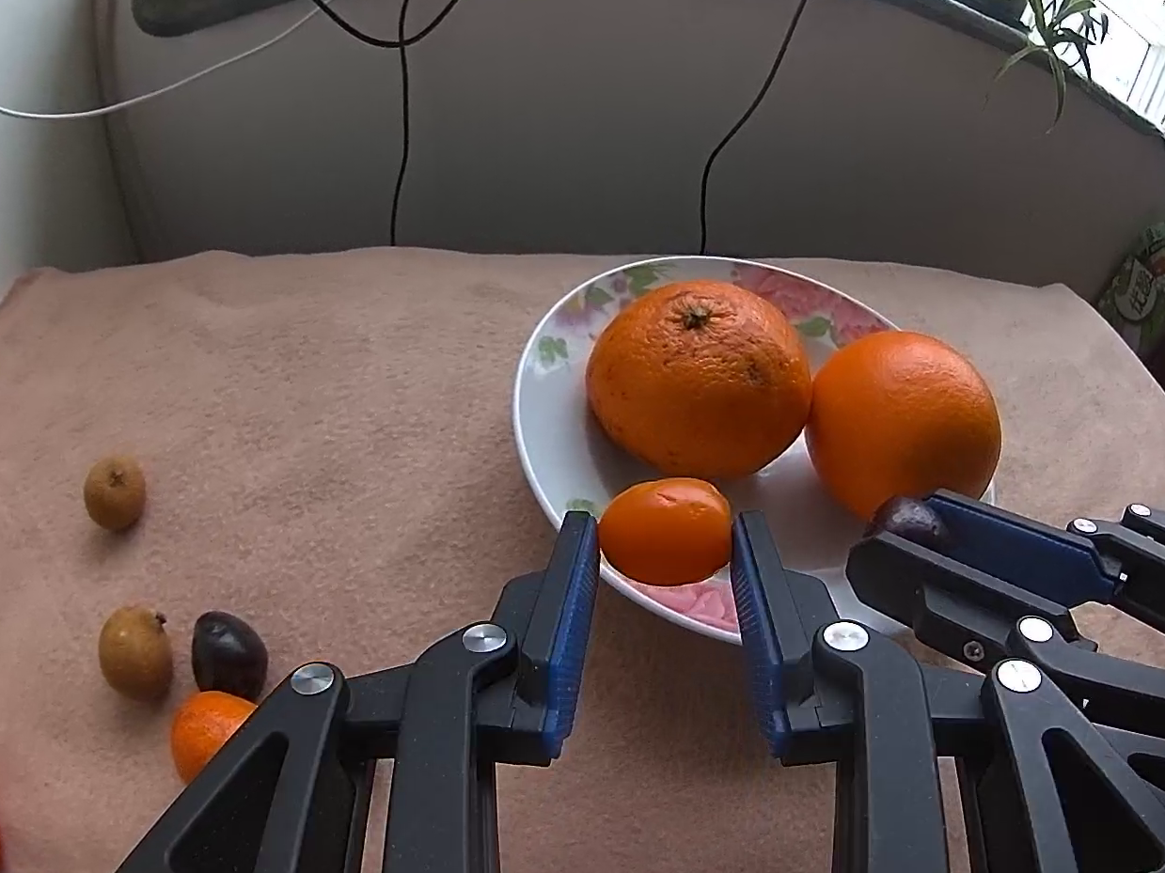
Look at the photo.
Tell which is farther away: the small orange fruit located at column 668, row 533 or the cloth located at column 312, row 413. The cloth.
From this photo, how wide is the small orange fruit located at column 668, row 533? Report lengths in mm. 27 mm.
